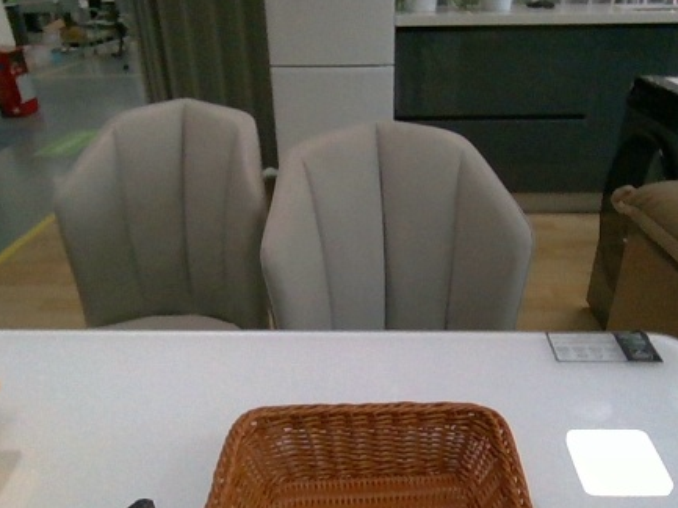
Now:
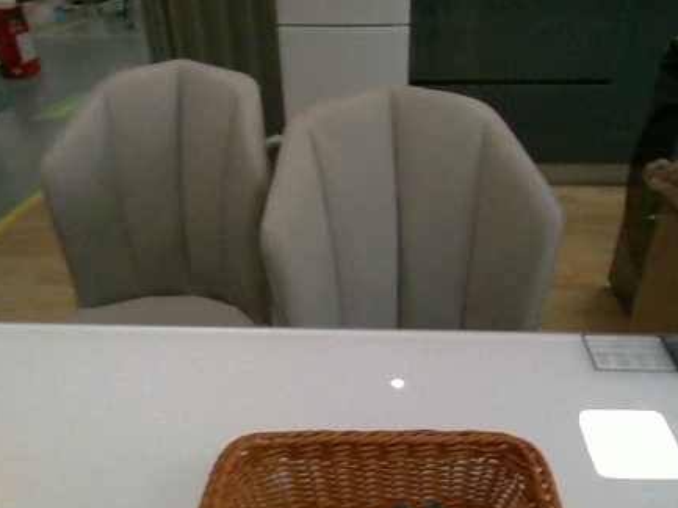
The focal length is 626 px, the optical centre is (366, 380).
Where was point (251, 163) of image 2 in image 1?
[249, 192]
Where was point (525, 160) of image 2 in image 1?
[498, 186]
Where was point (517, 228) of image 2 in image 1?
[491, 245]
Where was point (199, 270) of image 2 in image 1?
[201, 290]
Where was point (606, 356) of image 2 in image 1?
[567, 350]
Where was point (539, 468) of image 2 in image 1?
[501, 429]
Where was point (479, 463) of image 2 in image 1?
[452, 429]
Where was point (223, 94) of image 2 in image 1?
[223, 130]
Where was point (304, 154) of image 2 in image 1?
[299, 182]
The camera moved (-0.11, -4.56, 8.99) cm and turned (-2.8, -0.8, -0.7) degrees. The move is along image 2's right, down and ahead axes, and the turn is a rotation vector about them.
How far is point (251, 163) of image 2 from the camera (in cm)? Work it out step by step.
Match in image 1: (249, 192)
Lens distortion: small
With the camera's turn undone = (249, 192) rotated by (2.8, 0.8, 0.7) degrees = (259, 157)
Shift in x = 259 − 251 = 8 px, too small to triangulate
Depth by eye ≈ 109.6 cm
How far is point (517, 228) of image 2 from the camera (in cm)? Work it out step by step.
Match in image 1: (491, 245)
Lens distortion: small
With the camera's turn undone = (491, 245) rotated by (2.8, 0.8, 0.7) degrees = (504, 214)
Shift in y = 214 − 228 = -14 px
Pixels from centre = 214 − 380 = -166 px
Depth = (focal length × move down − pixels from centre × move ahead) ÷ shift = (626 × (-4.56) − (-166) × 8.99) ÷ (-14) = (-2854.56 − (-1492.34)) ÷ (-14) = -1362.22 ÷ (-14) = 97.3 cm
